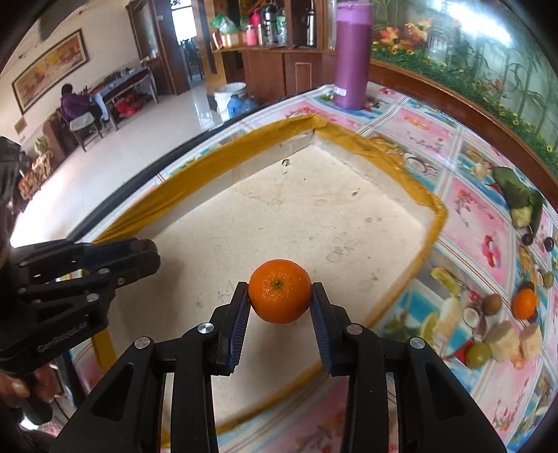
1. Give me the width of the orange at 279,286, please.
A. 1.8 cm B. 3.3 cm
B
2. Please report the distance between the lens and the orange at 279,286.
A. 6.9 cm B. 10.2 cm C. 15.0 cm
B
